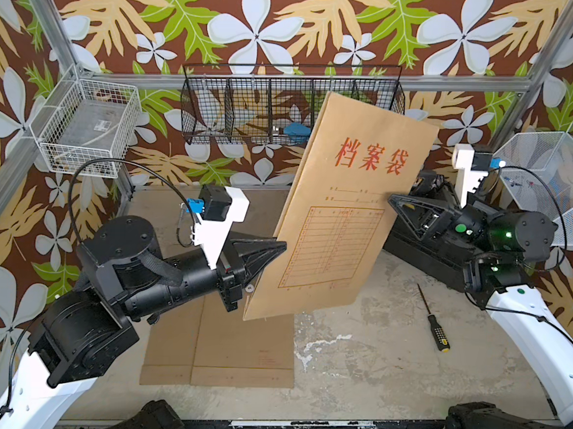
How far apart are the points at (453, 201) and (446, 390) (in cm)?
52.3
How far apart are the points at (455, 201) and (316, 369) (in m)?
0.528
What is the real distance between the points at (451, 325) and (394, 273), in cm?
19.3
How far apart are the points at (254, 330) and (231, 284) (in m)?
0.554
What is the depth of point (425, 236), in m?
0.532
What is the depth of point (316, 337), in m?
0.904
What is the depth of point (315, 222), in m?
0.488
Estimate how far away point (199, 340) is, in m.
0.895
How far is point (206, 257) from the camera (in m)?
0.418
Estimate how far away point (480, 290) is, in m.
0.561
